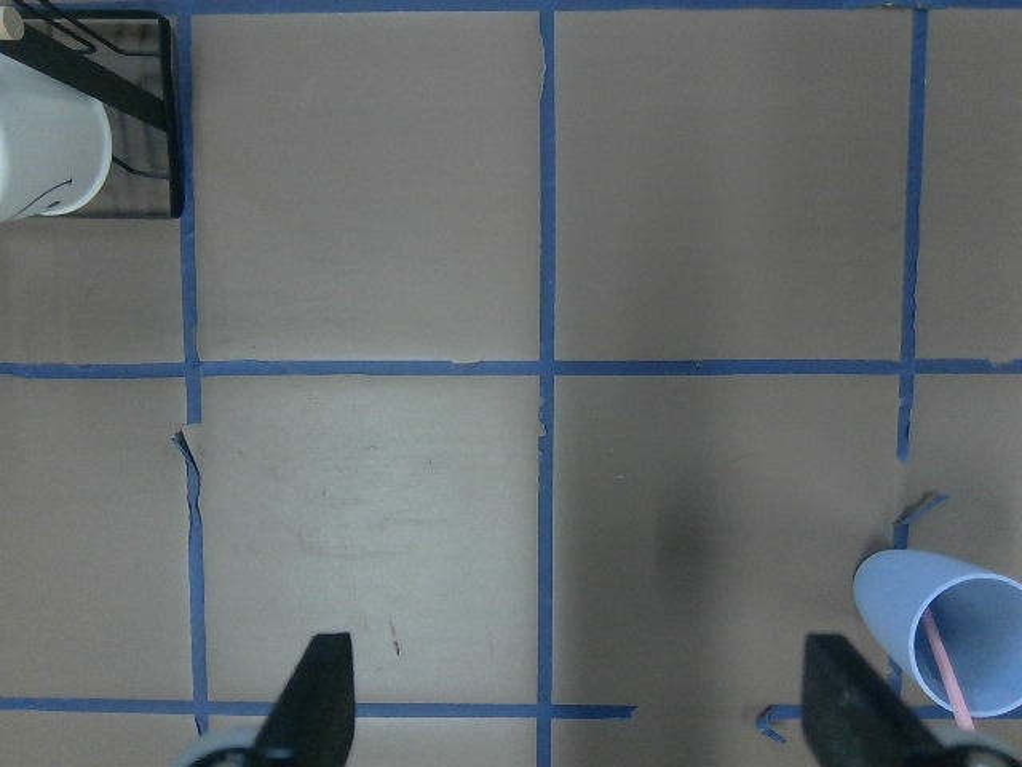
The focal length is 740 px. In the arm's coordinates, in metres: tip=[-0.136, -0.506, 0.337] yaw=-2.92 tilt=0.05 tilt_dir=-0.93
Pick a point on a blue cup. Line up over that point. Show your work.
Blue cup: at (974, 603)
Spot straight below the gripper: (544, 440)
Error right in the picture ≈ 0.271 m
Error up in the picture ≈ -0.101 m
Picture right, in the arm's axes = (cos(yaw), sin(yaw)) = (cos(-2.92), sin(-2.92)) = (-0.976, -0.220)
Picture up, in the arm's axes = (-sin(yaw), cos(yaw)) = (0.220, -0.976)
Move = error right × picture right + error up × picture up = 0.271 × (-0.976, -0.220) + (-0.101) × (0.220, -0.976) = (-0.287, 0.039) m
Goal = tip + move = (-0.136, -0.506) + (-0.287, 0.039) = (-0.423, -0.467) m
Length of the move = √((-0.287)² + 0.039²) = 0.290 m
Lined up before the move (within 0.02 m)? 0.290 ≥ 0.02, so no
